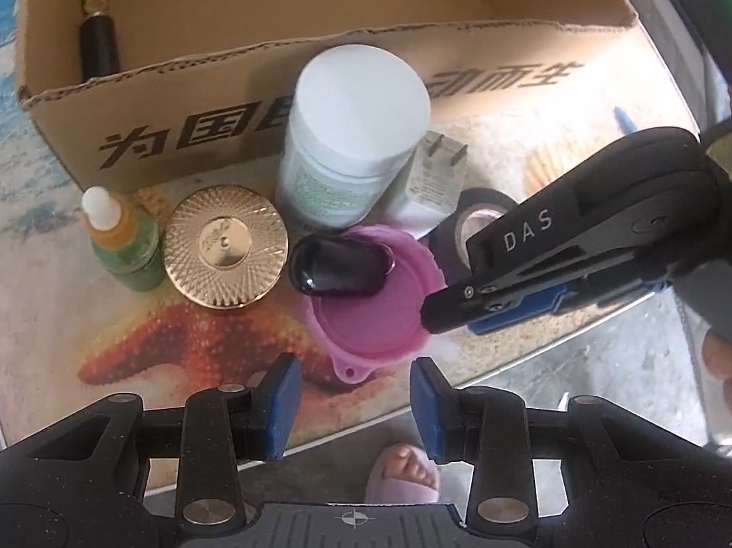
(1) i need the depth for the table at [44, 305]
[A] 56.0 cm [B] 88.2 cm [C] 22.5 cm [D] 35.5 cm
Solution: C
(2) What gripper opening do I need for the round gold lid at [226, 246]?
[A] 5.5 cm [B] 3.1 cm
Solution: A
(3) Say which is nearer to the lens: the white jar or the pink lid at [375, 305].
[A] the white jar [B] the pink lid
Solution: A
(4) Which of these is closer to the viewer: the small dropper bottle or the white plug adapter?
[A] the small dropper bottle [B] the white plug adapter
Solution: A
